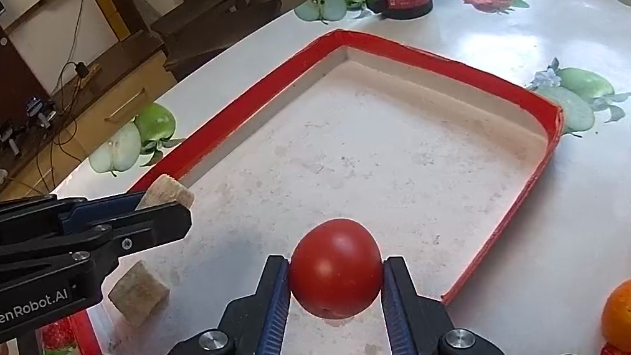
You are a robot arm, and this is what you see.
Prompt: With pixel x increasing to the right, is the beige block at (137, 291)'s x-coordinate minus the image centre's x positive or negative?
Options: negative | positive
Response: negative

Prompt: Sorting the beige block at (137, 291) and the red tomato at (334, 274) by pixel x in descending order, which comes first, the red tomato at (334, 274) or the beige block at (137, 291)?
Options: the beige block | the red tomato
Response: the red tomato

